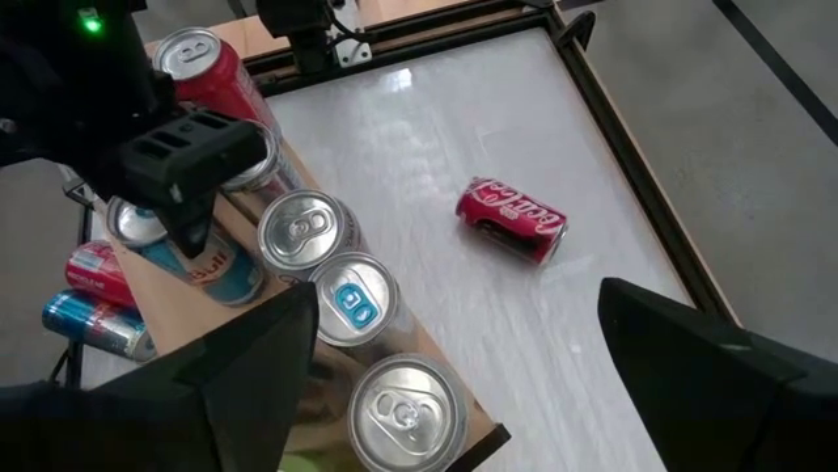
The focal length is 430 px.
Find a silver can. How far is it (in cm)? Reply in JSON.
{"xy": [309, 228], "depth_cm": 25.9}
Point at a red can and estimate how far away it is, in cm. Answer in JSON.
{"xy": [507, 215], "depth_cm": 47.3}
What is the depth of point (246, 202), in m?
0.28
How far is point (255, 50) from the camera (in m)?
0.69
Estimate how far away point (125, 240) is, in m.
0.25
